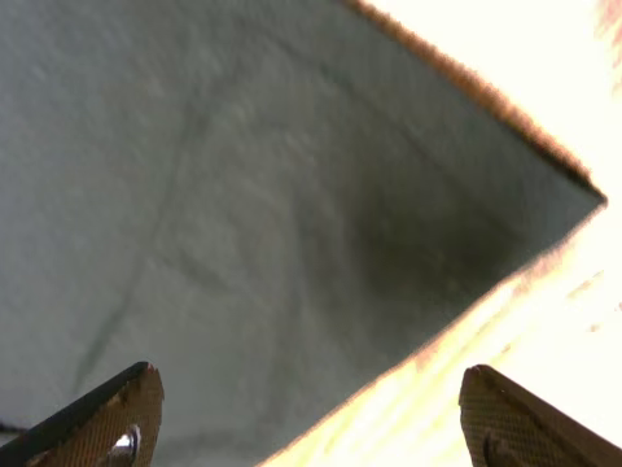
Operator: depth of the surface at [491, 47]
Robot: Looks like 10.2 cm.
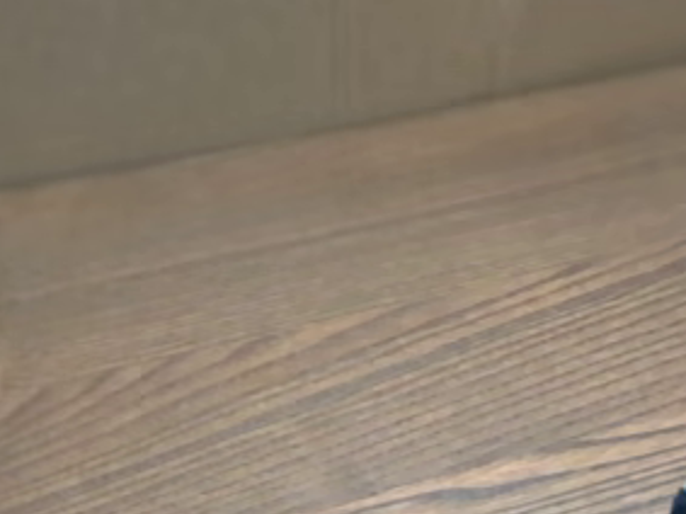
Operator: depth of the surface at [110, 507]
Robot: Looks like 31.8 cm.
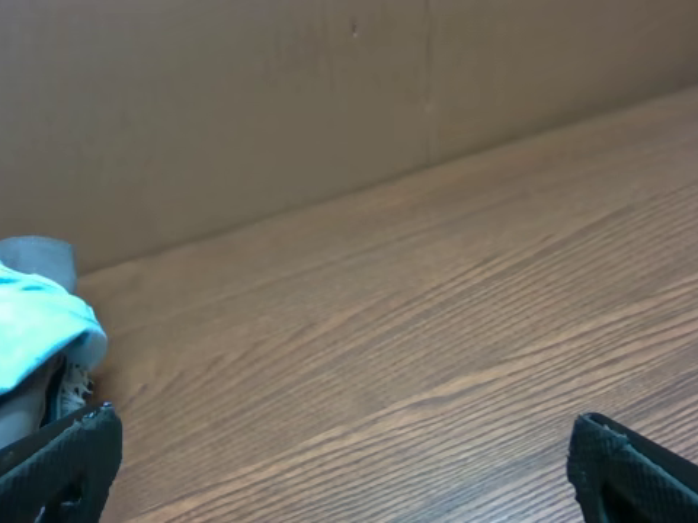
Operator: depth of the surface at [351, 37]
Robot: Looks like 55.3 cm.
